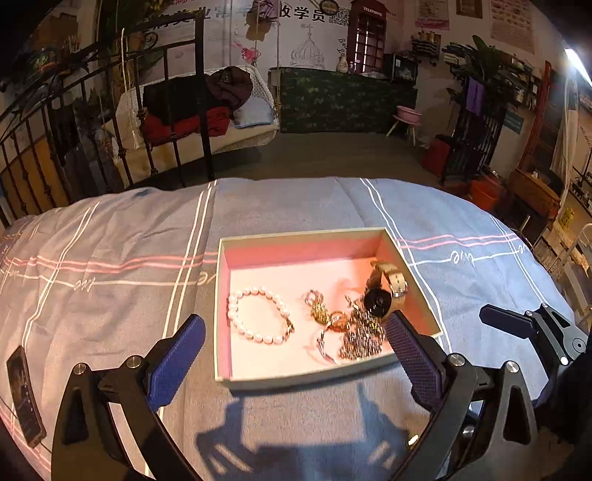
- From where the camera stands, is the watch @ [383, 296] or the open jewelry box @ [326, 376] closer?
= open jewelry box
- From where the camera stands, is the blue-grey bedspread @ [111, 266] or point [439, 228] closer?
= blue-grey bedspread @ [111, 266]
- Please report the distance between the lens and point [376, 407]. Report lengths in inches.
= 6.3
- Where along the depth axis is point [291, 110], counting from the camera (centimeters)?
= 199.9
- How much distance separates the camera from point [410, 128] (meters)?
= 2.302
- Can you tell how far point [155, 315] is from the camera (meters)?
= 0.225
